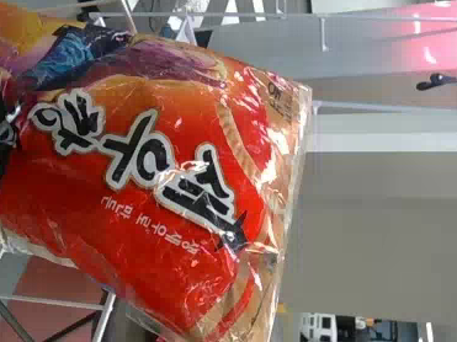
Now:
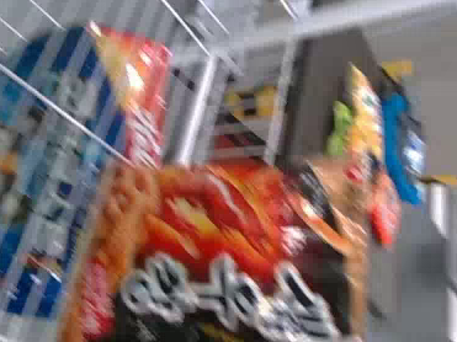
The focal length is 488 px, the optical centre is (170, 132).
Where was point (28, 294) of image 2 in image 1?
out of view
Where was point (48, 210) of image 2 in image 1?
out of view
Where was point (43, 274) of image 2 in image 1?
out of view
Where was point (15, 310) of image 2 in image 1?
out of view
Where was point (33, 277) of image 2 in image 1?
out of view
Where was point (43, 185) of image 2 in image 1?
out of view
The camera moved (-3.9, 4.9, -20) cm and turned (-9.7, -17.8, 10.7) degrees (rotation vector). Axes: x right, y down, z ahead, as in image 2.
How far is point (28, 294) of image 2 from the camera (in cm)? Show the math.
Same point in image 1: out of view, so can't triangulate
Depth by eye ≈ 40.0 cm
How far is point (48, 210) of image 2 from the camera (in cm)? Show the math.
Same point in image 1: out of view, so can't triangulate
Depth by eye ≈ 41.8 cm
